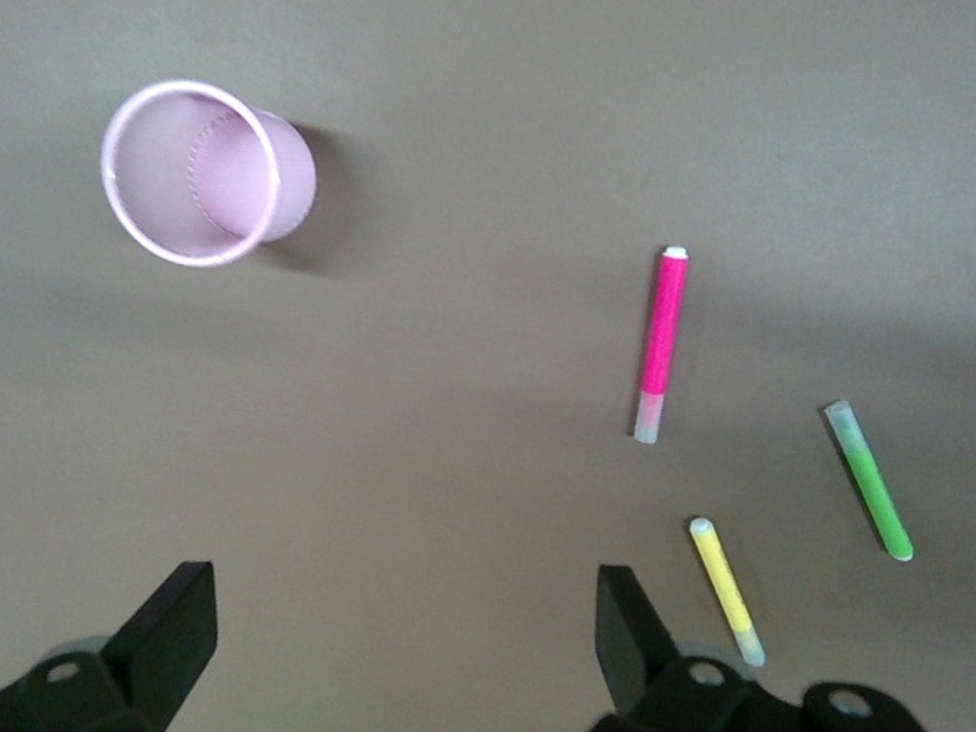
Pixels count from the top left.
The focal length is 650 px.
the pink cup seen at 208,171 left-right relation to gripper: Left.
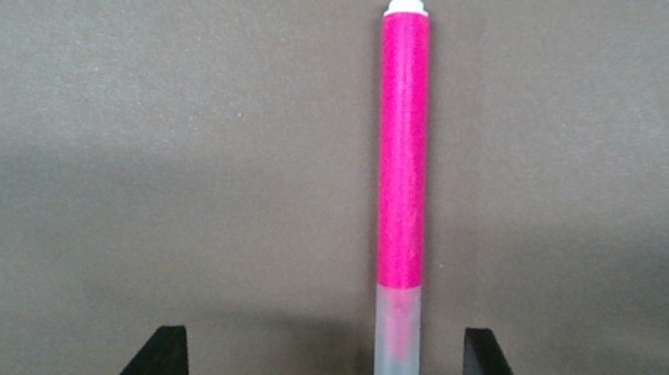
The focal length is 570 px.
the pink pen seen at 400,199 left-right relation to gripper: Right.
